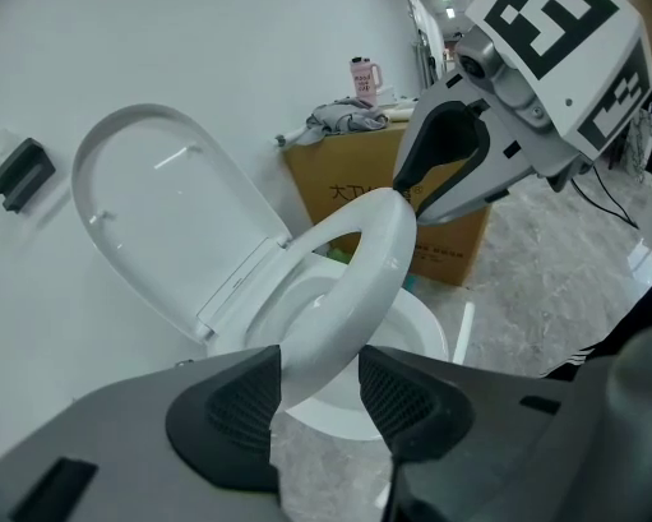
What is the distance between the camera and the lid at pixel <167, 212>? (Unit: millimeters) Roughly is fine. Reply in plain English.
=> That's 358 mm.
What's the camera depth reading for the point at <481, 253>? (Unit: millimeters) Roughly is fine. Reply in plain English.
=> About 851 mm.
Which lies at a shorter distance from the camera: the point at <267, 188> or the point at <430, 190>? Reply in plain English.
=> The point at <430, 190>.
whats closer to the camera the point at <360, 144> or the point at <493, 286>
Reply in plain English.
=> The point at <360, 144>, I think.
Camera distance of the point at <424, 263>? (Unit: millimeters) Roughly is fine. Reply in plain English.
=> The depth is 821 mm.
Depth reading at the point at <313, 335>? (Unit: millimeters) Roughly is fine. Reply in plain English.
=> The point at <313, 335> sits about 105 mm away.
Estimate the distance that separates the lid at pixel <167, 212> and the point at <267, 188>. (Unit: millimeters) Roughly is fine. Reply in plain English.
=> Somewhere around 502 mm.
